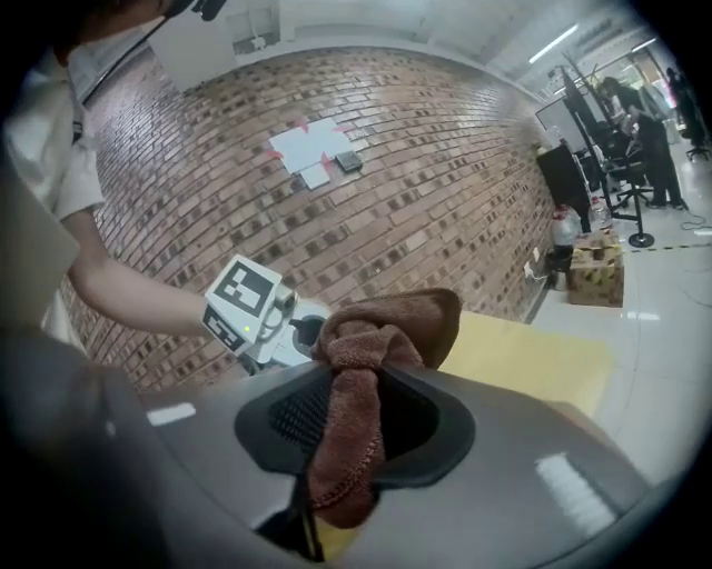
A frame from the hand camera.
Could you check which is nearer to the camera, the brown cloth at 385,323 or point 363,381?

Point 363,381.

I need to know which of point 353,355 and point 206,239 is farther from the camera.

Point 206,239.

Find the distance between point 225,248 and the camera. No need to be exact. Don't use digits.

Fifty-two centimetres.

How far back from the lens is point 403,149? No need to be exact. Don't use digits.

Sixty-seven centimetres.

